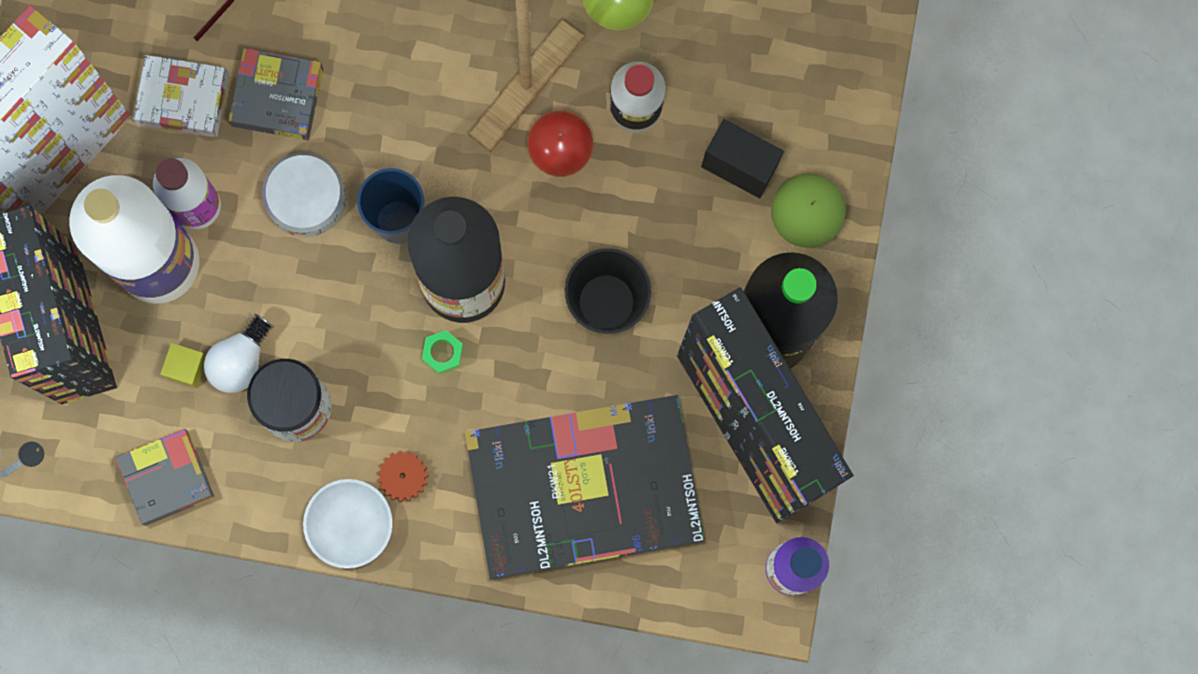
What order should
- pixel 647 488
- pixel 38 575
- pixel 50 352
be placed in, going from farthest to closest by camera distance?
pixel 38 575, pixel 647 488, pixel 50 352

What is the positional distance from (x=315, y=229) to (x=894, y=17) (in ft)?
2.15

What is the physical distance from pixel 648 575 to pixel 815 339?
1.096ft

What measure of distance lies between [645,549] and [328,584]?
0.89 metres

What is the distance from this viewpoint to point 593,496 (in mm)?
2412

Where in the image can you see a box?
[165, 476]

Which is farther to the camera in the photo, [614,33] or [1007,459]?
[1007,459]

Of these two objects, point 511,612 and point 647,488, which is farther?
point 511,612

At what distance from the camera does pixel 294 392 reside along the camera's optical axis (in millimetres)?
2338

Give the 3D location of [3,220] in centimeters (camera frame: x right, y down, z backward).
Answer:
(-56.6, -11.1, -223.4)

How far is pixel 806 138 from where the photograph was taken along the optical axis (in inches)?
98.24

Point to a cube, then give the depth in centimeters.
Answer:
(183, 365), 241.6 centimeters

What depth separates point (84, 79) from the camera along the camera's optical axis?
2283mm

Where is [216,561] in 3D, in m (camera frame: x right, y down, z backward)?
(-0.518, 0.304, -3.188)

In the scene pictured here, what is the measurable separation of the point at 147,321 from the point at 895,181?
4.016ft

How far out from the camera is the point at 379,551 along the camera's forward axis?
240.5 cm

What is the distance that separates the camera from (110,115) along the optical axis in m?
2.43

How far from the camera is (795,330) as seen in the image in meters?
2.21

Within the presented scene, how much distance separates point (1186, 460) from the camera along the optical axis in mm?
3230
